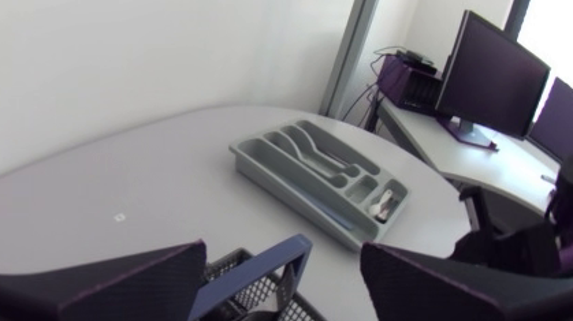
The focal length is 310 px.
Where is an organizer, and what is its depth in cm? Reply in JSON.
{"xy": [294, 160], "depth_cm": 66.2}
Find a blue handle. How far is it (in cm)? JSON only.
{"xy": [289, 252], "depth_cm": 24.8}
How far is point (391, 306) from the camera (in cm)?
8.2
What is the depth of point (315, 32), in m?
1.116
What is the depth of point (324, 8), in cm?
107.2
